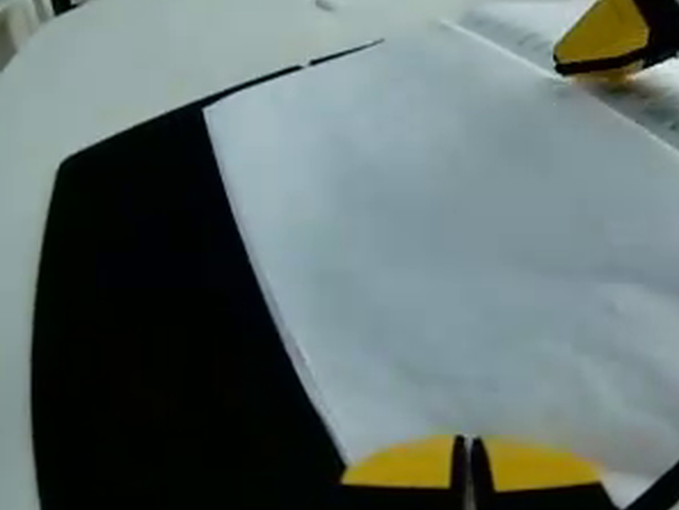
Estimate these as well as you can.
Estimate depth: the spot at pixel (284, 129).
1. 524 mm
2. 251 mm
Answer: 2
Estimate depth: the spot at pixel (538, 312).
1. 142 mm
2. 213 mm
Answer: 1
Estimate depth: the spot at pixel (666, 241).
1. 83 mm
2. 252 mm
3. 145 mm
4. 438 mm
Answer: 3
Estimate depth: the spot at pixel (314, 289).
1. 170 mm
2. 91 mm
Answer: 1
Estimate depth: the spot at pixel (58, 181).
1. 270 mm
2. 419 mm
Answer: 1
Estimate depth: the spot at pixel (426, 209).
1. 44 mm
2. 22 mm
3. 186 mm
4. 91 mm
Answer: 3
